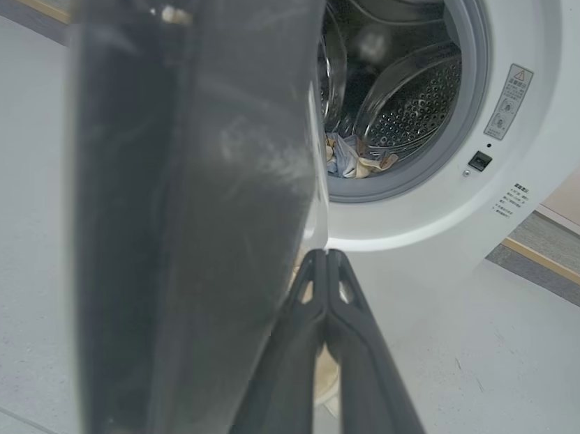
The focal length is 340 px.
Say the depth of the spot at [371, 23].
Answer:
Somewhere near 65.6 cm.
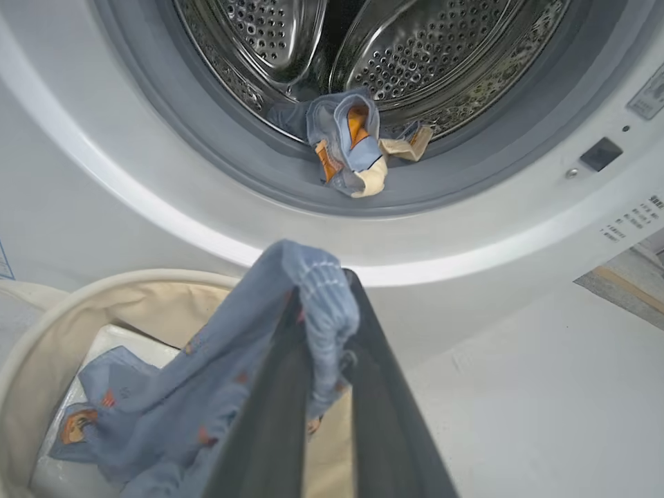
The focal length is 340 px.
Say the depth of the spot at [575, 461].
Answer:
Somewhere near 72.4 cm.
